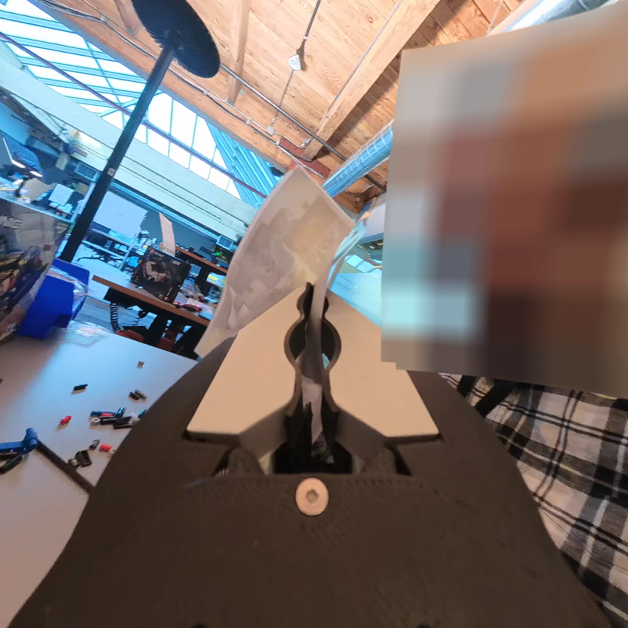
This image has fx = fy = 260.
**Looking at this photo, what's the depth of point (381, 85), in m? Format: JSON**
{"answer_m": 2.788}

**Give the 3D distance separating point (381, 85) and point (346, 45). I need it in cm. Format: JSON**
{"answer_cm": 50.2}

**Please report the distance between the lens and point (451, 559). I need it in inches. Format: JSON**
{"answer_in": 1.6}

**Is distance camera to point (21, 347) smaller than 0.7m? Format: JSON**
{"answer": true}

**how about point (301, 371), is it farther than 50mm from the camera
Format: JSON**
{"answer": true}

